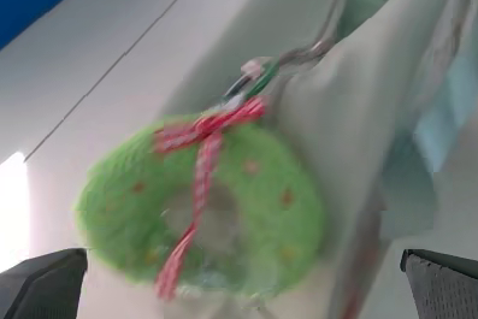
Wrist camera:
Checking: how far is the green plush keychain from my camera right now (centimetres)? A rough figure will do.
14 cm

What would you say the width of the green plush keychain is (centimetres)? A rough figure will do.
7 cm

